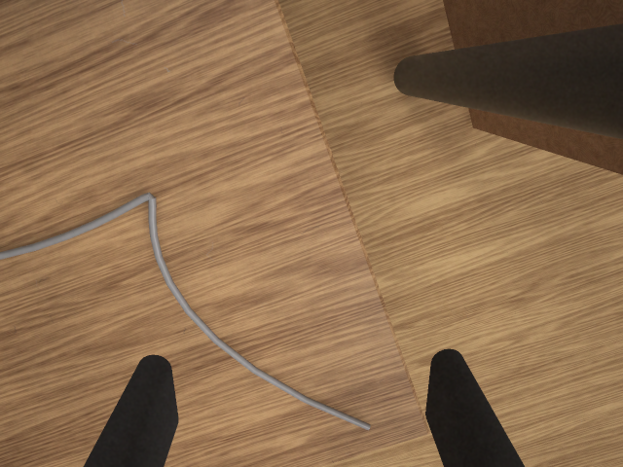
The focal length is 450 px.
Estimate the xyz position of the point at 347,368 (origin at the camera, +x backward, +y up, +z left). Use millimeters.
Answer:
(-294, -89, -23)

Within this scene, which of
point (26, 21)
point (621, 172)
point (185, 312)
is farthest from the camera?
point (621, 172)

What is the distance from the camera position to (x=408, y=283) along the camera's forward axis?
49.15 inches

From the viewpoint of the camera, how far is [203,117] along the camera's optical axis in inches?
9.37

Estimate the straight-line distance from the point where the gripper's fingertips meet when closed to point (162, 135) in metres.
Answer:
0.177

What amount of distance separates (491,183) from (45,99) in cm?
110.6

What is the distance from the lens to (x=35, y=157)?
9.55 inches

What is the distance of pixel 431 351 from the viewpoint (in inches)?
52.24

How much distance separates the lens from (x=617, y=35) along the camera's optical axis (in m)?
0.336

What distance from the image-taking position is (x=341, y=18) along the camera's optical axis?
1.017 meters

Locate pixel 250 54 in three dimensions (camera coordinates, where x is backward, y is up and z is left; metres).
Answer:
(-0.228, 0.091, 0.031)

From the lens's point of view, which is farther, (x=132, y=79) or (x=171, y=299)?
(x=171, y=299)

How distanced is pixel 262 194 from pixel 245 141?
0.031 m

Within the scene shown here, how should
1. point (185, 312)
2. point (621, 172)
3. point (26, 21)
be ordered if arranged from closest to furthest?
point (26, 21) → point (185, 312) → point (621, 172)

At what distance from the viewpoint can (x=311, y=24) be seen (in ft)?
3.344

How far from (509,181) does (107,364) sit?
110.4cm

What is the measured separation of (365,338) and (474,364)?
1199 mm

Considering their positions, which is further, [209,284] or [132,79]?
[209,284]

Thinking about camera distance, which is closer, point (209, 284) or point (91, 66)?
point (91, 66)

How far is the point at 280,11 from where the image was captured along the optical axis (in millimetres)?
223

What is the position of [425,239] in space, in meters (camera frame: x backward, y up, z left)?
(-1.205, -0.017, -0.309)

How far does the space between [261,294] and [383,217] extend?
93.6 cm

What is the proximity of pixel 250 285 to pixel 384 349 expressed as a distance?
0.097 meters

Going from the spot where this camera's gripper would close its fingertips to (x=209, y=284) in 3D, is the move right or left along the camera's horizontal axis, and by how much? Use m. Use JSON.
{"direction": "left", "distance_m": 0.060}

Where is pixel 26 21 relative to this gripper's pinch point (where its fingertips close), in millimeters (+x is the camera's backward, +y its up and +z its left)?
(-109, 143, 138)

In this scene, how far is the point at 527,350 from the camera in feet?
4.378
